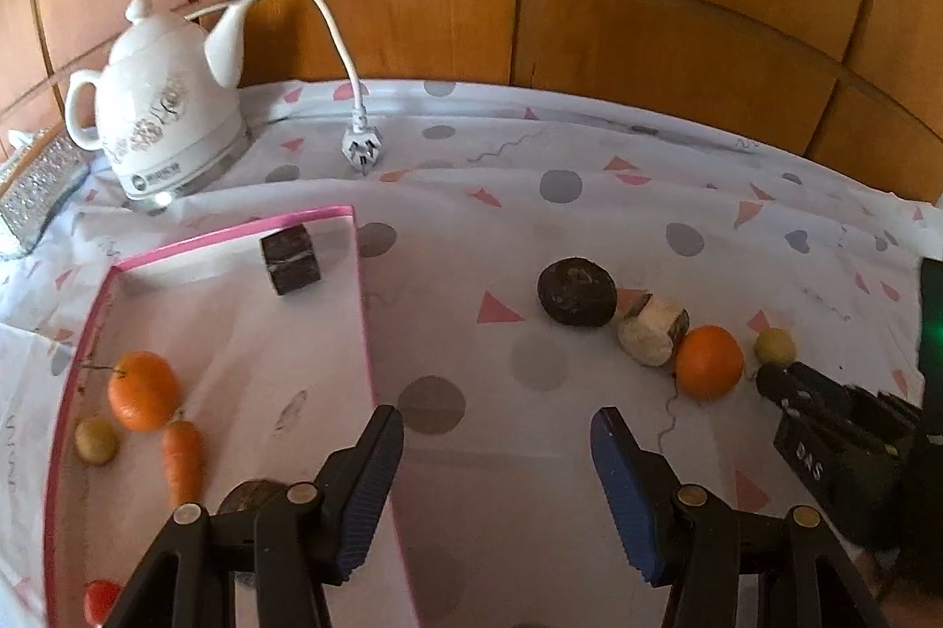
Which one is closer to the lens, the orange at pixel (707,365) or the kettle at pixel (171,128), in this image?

The orange, by the look of it.

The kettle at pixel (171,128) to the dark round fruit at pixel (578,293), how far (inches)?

It comes to 13.4 in.

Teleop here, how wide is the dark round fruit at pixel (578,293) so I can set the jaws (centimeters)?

The dark round fruit at pixel (578,293): about 4.2 cm.

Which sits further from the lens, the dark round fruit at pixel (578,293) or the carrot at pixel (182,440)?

The dark round fruit is the more distant one.

